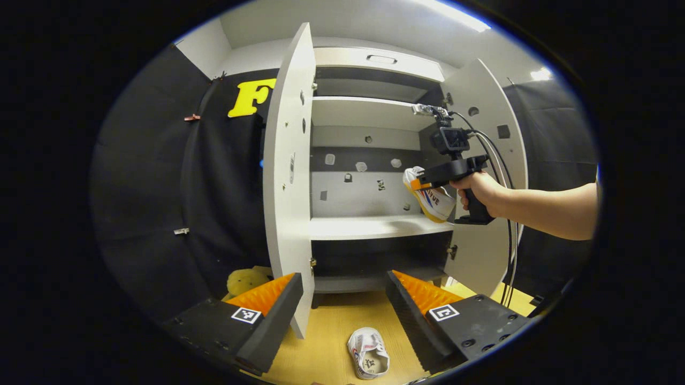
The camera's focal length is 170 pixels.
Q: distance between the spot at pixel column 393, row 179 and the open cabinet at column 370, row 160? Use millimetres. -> 141
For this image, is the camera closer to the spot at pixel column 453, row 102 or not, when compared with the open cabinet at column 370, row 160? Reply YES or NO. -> YES
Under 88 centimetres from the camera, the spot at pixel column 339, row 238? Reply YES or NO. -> YES
